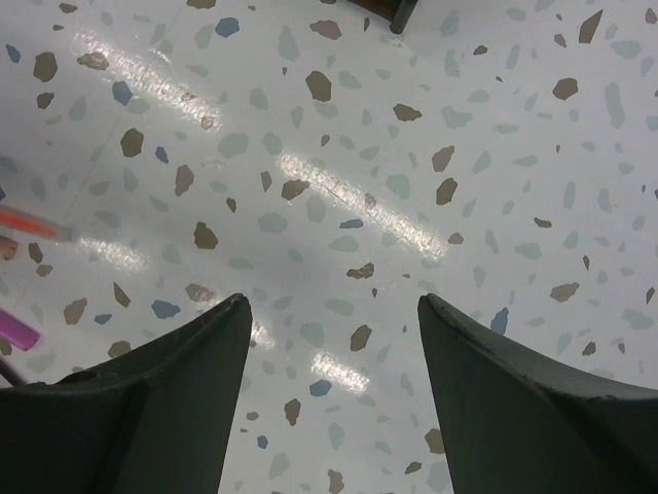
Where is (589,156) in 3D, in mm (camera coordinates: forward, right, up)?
(289, 182, 69)

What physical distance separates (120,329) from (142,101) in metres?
0.15

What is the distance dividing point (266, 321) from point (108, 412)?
225mm

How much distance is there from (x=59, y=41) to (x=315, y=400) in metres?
0.29

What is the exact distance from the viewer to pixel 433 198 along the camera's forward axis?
283 millimetres

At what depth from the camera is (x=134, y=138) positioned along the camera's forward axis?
266 mm

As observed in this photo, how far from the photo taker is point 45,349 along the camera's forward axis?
27.2 centimetres

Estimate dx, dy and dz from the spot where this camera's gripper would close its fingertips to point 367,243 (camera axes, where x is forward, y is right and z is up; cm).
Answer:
(13.3, 2.3, 2.5)

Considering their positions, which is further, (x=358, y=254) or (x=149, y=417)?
(x=358, y=254)

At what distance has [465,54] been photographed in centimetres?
27.7

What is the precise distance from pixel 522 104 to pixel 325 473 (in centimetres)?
30.0

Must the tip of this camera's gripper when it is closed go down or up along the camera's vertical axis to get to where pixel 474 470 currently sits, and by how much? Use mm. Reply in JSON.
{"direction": "down", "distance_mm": 31}

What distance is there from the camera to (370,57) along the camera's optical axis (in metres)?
0.27

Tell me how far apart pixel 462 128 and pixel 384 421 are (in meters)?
0.22

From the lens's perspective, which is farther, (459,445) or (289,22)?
(289,22)

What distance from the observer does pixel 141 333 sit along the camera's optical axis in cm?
27.6

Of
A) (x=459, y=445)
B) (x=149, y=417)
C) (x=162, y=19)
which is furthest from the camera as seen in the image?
(x=162, y=19)

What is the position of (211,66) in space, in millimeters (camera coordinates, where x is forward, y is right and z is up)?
(266, -83, 123)

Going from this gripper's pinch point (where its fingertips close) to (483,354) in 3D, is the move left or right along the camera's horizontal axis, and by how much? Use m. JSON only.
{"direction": "right", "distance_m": 0.033}

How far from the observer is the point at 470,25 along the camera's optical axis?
275 millimetres

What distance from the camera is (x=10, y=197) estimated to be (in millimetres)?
263

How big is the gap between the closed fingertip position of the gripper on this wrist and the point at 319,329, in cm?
14.0

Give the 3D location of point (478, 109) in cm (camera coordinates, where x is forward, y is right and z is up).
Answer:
(28.0, 9.9, 10.0)

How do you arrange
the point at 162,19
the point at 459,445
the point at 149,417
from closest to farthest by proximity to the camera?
the point at 149,417 < the point at 459,445 < the point at 162,19

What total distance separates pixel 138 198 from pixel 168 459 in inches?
8.99

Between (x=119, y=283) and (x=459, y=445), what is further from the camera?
(x=119, y=283)

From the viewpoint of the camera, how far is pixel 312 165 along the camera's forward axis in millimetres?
275
